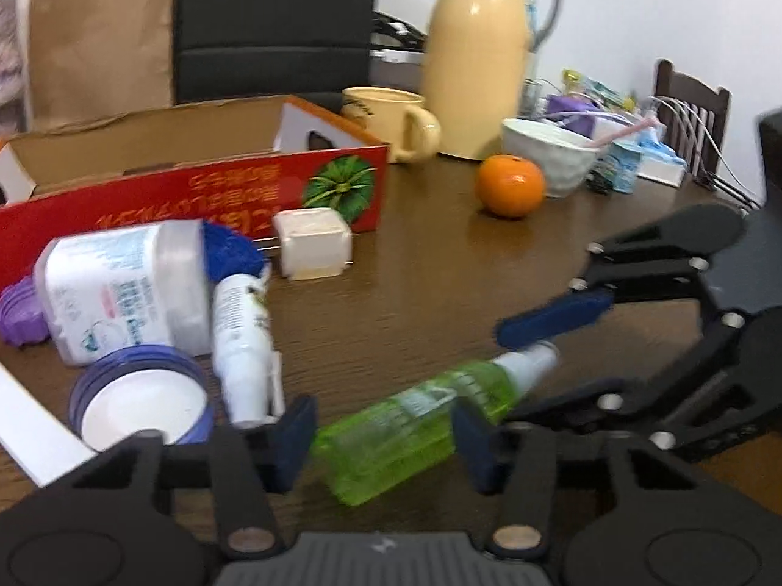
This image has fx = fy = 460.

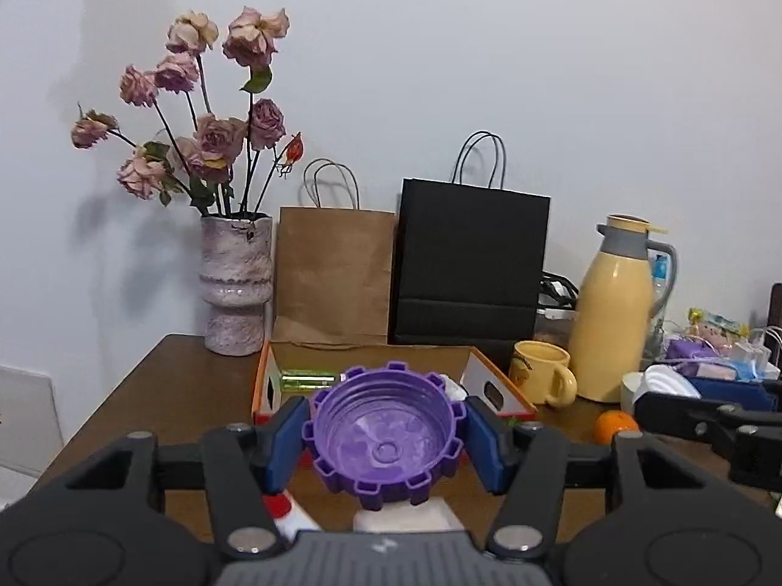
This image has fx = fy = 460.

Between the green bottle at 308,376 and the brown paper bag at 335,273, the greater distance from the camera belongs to the brown paper bag.
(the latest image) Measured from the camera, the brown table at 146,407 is 54.5 cm away.
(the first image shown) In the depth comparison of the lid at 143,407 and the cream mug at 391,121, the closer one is the lid.
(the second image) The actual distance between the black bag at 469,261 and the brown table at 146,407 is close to 55.7 cm.
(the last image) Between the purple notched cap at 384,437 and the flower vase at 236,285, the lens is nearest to the purple notched cap.
